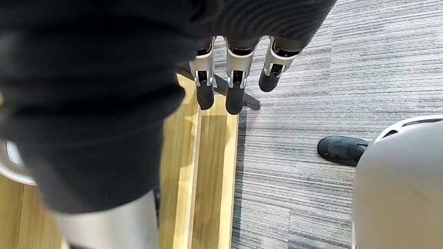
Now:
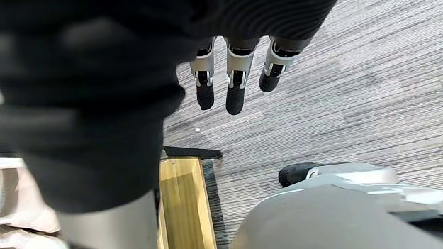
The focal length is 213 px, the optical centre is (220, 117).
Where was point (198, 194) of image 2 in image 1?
[228, 138]
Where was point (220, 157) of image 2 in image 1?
[257, 109]
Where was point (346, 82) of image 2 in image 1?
[438, 61]
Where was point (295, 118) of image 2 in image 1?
[358, 88]
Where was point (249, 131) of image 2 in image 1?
[298, 89]
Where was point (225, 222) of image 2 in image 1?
[244, 173]
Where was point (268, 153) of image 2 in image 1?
[314, 118]
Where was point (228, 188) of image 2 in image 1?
[257, 142]
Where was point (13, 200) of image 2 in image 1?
hidden
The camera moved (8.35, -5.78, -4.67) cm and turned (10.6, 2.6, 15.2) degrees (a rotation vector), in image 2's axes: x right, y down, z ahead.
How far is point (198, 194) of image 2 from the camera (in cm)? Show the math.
In image 1: (228, 138)
Lens distortion: small
With the camera's turn undone = (228, 138) rotated by (-10.6, -2.6, -15.2) degrees = (229, 177)
Shift in x = 229 − 198 = 31 px
Pixels from centre = 229 − 220 = 9 px
Depth = (focal length × move right − pixels from centre × move ahead) / shift = (213 × 8.35 − 9 × (-4.67)) / 31 = (1778.55 − (-42.03)) / 31 = 1820.58 / 31 = 58.7 cm
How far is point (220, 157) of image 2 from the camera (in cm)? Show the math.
In image 1: (257, 109)
Lens distortion: small
With the camera's turn undone = (257, 109) rotated by (-10.6, -2.6, -15.2) degrees = (249, 140)
Shift in x = 249 − 220 = 29 px
Pixels from centre = 249 − 220 = 29 px
Depth = (focal length × move right − pixels from centre × move ahead) / shift = (213 × 8.35 − 29 × (-4.67)) / 29 = (1778.55 − (-135.43)) / 29 = 1913.98 / 29 = 66.0 cm
